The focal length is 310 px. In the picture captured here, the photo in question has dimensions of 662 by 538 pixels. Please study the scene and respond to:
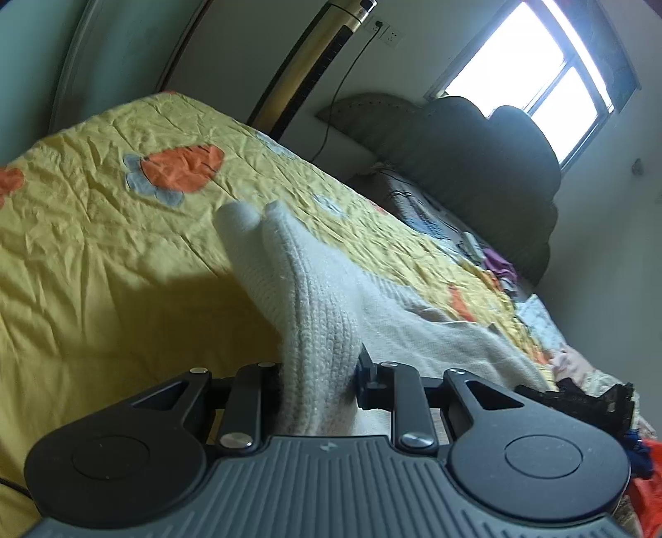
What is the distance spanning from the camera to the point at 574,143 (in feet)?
4.912

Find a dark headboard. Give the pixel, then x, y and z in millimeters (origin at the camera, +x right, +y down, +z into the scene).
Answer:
[488,166], at (926, -626, 1531)

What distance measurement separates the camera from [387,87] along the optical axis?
1267 millimetres

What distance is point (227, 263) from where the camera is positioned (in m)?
0.315

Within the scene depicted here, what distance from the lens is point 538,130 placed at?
1.382 meters

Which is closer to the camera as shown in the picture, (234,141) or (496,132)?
(234,141)

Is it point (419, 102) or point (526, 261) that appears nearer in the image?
point (419, 102)

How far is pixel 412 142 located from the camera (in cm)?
144.3

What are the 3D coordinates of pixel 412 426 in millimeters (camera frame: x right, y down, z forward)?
(20, 35, 64)

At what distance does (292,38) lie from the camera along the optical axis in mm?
1080

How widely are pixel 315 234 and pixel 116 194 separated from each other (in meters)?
0.293

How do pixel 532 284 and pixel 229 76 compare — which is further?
pixel 532 284

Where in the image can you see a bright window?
[533, 78]

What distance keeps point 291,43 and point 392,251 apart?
1.131 m

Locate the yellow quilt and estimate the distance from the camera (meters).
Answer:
(102,269), 0.206 meters

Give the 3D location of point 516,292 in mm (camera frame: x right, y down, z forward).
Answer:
(904, 83, 1287)

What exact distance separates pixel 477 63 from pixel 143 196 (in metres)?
1.714

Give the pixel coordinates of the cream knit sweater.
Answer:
(315, 314)

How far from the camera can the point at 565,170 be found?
1605mm

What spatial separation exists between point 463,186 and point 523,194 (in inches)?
19.13

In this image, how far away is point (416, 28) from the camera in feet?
3.546
